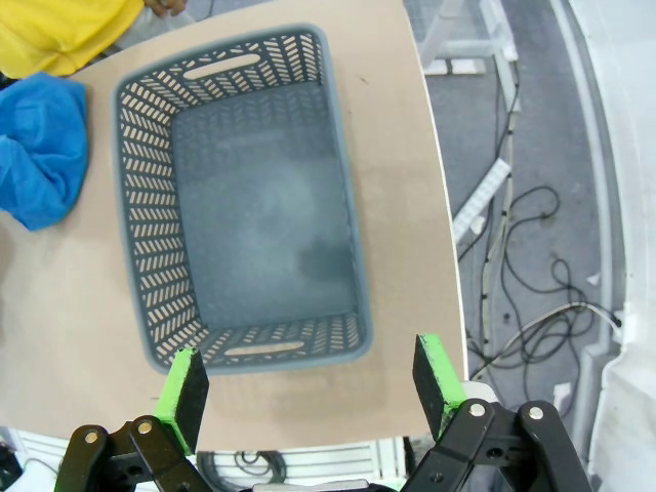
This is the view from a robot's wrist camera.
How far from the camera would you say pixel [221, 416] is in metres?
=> Roughly 0.465 metres.
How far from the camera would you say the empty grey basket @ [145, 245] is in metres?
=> Roughly 0.351 metres.
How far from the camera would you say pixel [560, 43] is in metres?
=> Roughly 1.171 metres.
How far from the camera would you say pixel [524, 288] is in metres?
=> Roughly 1.280 metres.
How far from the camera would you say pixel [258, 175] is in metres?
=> Roughly 0.427 metres.
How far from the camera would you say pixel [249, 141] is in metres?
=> Roughly 0.424 metres.
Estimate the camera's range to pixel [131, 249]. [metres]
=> It's roughly 0.325 metres from the lens.
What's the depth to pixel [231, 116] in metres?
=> I'd estimate 0.422 metres.
